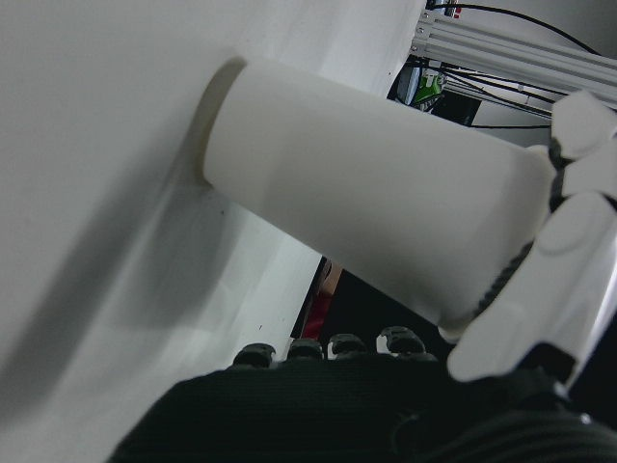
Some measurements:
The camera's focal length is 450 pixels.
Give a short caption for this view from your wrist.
Robot hand with a white cylinder
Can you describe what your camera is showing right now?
A white cylindrical object, possibly a cup, is tilted above a pale surface beside white gripper fingers, with a dark part of the hand at the bottom and metal framing and cables in the background.
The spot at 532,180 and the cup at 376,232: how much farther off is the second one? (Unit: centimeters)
approx. 2.2 centimetres
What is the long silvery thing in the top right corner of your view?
A metal frame bar
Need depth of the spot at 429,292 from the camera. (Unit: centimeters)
approx. 11.6 centimetres
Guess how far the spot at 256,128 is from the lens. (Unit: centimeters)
approx. 14.1 centimetres
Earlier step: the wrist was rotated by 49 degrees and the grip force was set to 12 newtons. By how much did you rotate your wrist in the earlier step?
I rotated my wrist by 49 degrees.
